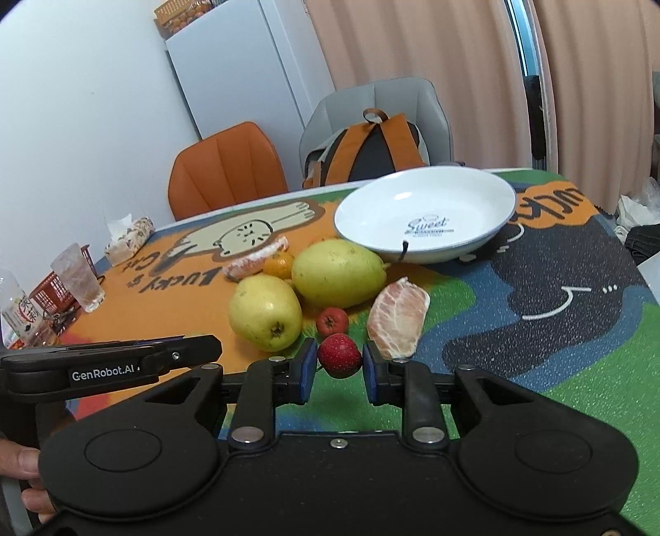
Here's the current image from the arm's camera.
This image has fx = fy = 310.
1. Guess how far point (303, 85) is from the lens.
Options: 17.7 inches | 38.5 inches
38.5 inches
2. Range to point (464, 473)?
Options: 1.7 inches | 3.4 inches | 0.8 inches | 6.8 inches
1.7 inches
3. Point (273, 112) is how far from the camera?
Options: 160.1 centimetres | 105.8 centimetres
105.8 centimetres
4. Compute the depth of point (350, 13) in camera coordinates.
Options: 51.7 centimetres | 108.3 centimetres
108.3 centimetres
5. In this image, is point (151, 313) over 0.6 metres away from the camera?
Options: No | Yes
No
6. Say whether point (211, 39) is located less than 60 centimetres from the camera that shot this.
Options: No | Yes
No
